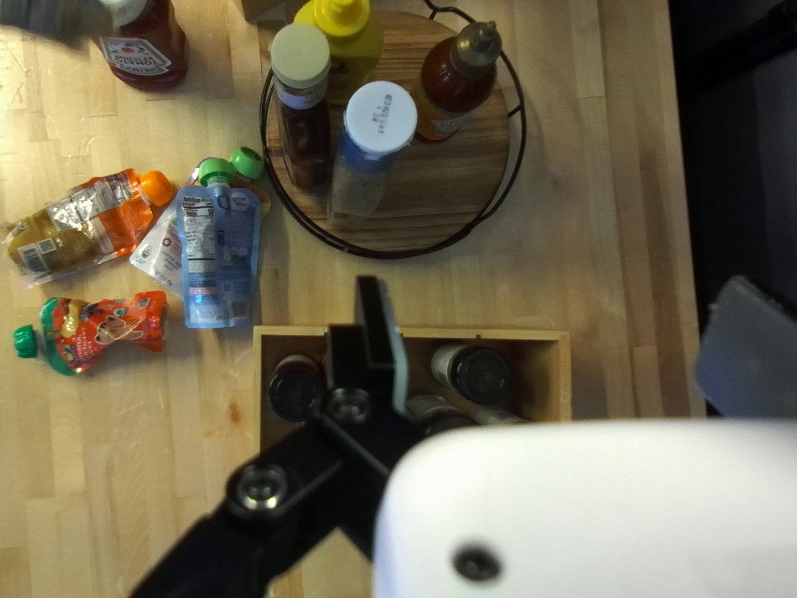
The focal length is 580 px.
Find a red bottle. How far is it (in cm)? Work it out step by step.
Position in the image: (145, 49)
Opposite edges: (99, 45), (186, 45)
Span in pixels = 186 - 99 = 87 px
Physical span ~ 7.4 cm
Depth = focal length * physical span / span in pixels = 580 * 7.4 / 87 = 49.3 cm
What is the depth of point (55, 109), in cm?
55.6
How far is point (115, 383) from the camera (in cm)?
55.2
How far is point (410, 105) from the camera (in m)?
0.34
